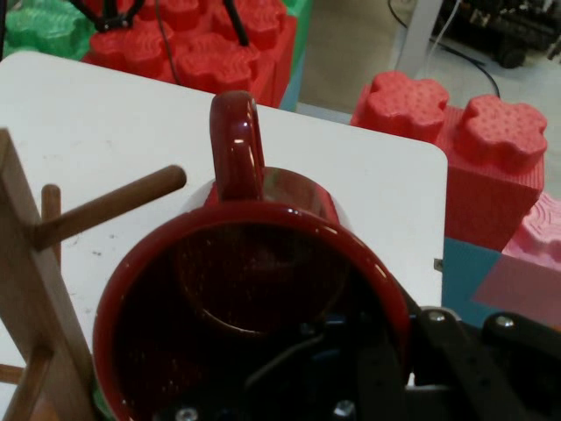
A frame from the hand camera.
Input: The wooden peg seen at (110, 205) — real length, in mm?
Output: around 65 mm
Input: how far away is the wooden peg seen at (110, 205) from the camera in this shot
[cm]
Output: It's about 20.1 cm away.
